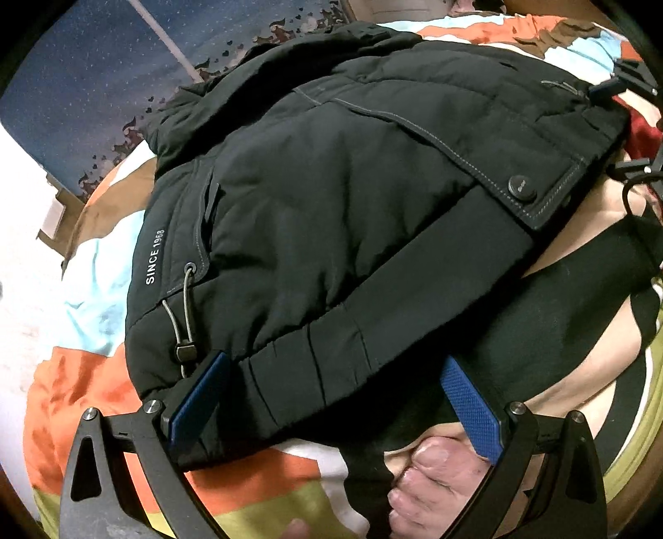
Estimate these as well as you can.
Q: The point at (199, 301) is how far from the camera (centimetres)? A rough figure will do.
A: 12
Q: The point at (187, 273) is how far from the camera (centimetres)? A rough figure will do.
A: 12
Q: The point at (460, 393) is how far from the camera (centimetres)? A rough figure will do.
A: 8
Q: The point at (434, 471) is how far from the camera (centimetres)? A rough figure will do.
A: 8
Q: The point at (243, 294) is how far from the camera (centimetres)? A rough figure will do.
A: 12
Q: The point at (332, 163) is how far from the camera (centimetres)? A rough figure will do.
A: 12
